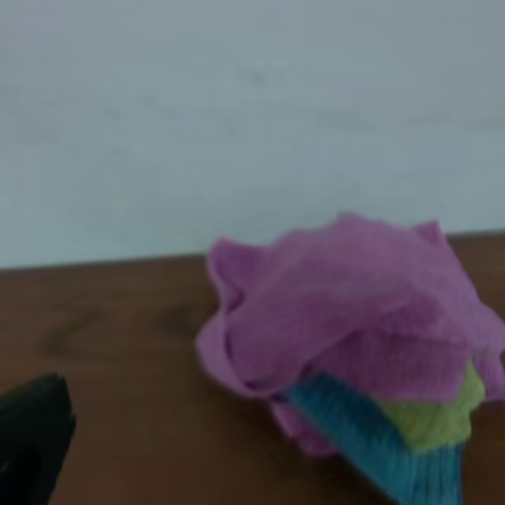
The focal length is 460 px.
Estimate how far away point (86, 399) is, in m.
0.327
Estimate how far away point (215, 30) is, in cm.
35.9
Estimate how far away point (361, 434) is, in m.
0.291
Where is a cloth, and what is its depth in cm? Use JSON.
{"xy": [434, 425], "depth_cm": 27.7}
